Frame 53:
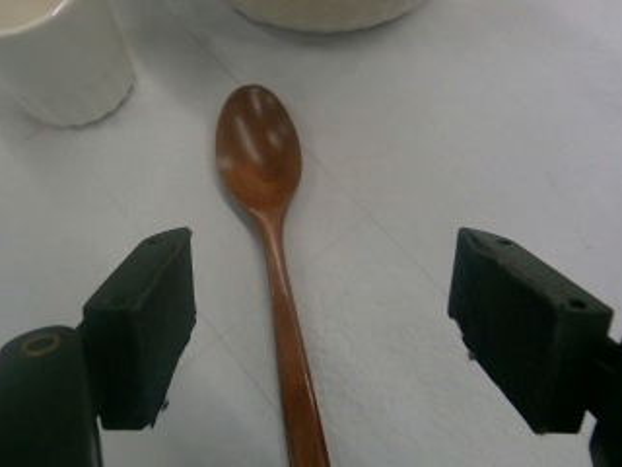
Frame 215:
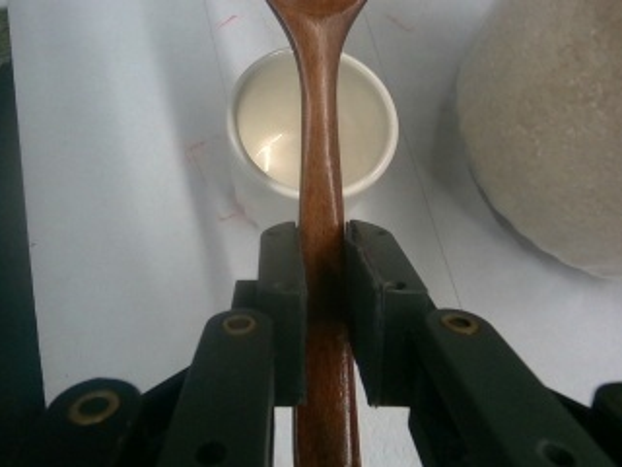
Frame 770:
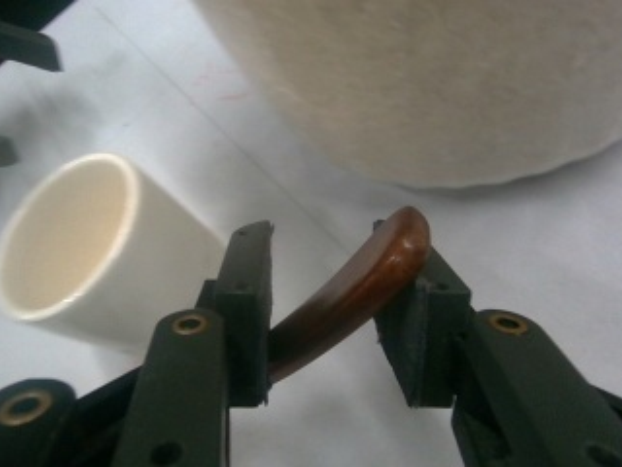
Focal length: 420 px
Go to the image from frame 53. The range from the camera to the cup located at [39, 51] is 16.4 centimetres.
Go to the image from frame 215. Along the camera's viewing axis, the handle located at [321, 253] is 9.3 centimetres out.
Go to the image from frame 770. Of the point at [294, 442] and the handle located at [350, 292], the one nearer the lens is the handle located at [350, 292].
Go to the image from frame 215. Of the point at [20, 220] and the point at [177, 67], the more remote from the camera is the point at [177, 67].
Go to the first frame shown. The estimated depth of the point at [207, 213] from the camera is 20.7 centimetres.
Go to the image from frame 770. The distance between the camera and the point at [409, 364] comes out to 8.1 centimetres.
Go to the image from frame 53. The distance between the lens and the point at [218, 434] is 17.7 centimetres.
